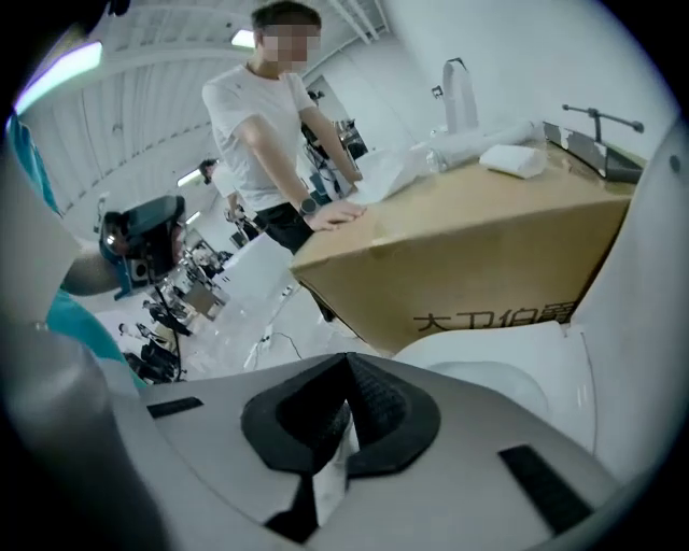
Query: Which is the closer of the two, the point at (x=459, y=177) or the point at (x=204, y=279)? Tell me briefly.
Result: The point at (x=459, y=177) is the nearer one.
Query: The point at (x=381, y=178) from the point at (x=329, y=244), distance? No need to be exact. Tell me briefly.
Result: The distance is about 210 mm.
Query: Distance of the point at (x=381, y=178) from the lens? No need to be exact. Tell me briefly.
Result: The depth is 347 mm.
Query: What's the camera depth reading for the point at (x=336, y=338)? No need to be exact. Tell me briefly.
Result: The depth is 943 mm.
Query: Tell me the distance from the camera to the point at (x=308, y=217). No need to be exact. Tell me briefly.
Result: Depth: 419 mm.
